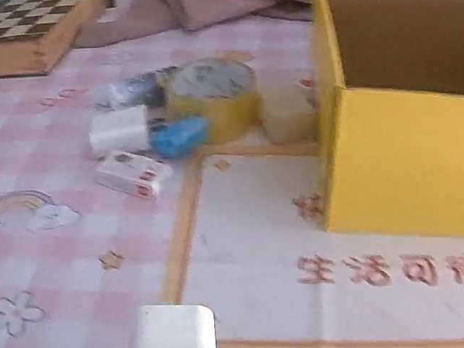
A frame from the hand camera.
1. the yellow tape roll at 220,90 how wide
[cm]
8.3
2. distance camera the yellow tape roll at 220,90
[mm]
480
